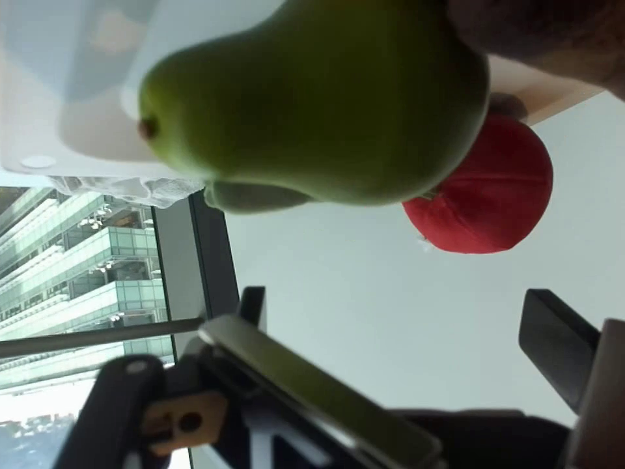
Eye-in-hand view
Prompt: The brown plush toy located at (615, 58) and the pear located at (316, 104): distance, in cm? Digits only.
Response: 6.4

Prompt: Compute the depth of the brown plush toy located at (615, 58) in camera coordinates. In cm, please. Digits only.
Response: 9.9

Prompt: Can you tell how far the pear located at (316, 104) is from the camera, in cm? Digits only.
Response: 11.6

